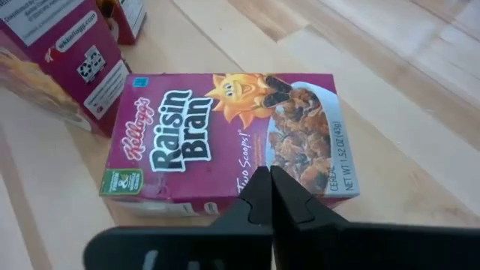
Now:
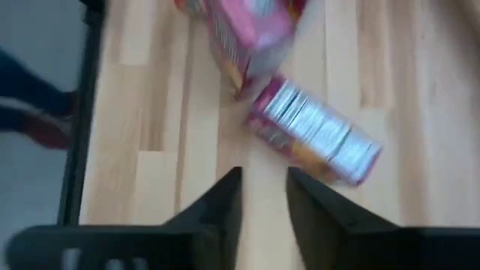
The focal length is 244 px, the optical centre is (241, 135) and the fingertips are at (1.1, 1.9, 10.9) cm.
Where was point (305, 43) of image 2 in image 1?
[162, 26]
